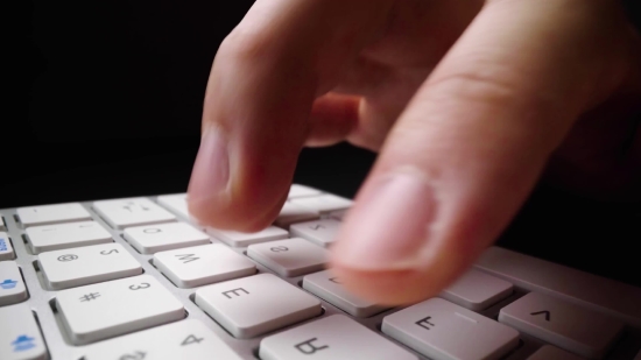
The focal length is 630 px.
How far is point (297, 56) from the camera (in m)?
0.088
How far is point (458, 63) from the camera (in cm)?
6.6
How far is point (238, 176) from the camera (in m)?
0.083
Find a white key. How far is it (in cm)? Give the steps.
Pixel: (162, 345)
Edge pixels: (76, 351), (229, 346)
Size in the image = sqrt((229 - 76)^2 + (351 - 346)^2) = 153 px
Actual size: about 1.6 cm
Distance = focal length * actual size / size in the image = 630 * 1.6 / 153 = 6.6 cm
